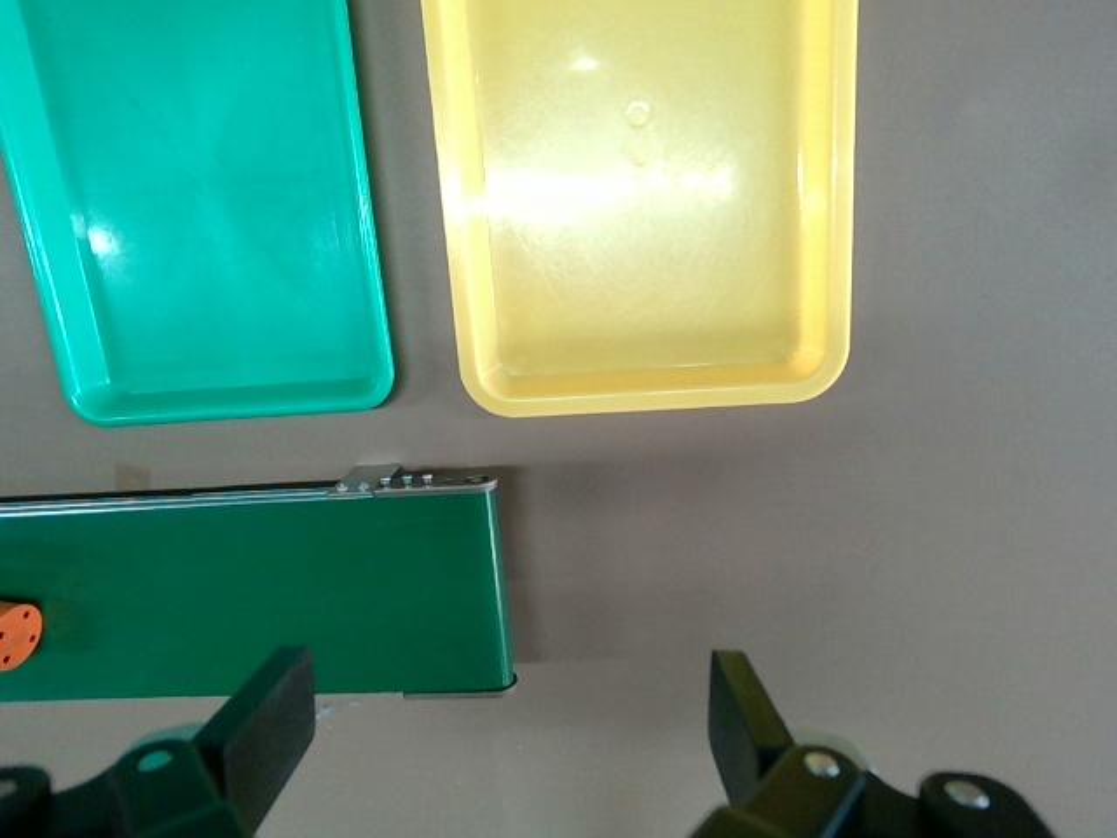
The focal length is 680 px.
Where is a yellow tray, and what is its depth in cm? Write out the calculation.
Pixel: (646, 191)
Edges: (444, 209), (852, 209)
Apparent size = 852 - 444 = 408 px
True size ~ 26.4 cm
Depth = focal length * true size / apparent size = 680 * 26.4 / 408 = 44.0 cm
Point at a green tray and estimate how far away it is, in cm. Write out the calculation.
Pixel: (194, 210)
Edges: (18, 216), (368, 194)
Apparent size = sqrt((368 - 18)**2 + (216 - 194)**2) = 351 px
True size ~ 25.1 cm
Depth = focal length * true size / apparent size = 680 * 25.1 / 351 = 48.6 cm
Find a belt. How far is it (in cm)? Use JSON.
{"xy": [245, 596], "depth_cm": 47.6}
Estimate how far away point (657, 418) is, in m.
0.495
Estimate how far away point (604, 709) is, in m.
0.557
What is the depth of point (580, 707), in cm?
55.8
